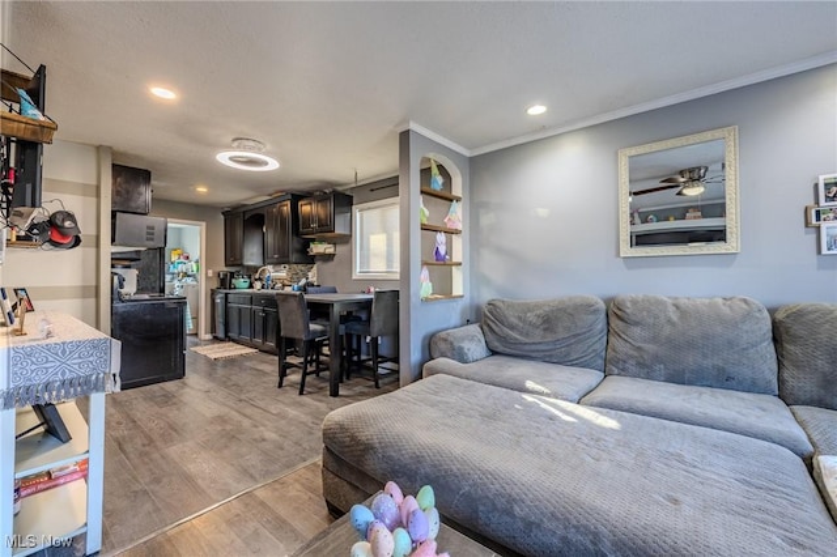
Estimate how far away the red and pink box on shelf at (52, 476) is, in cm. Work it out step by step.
Edges: (17, 489), (88, 467)
Real size ≈ 34.3 cm
Size in pixels = √((88 - 17)² + (489 - 467)²) = 74 px
Focal length ≈ 340 px
Depth = focal length × real size / size in pixels = 340 × 34.3 / 74 = 157.6 cm
